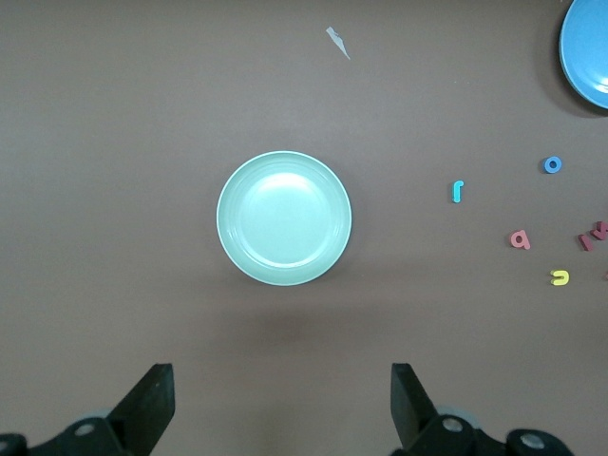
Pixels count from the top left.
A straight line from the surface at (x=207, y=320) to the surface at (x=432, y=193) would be 40.1 cm long.
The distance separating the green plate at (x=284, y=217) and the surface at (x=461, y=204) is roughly 27.0 cm.
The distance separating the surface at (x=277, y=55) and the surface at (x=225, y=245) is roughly 28.8 cm.
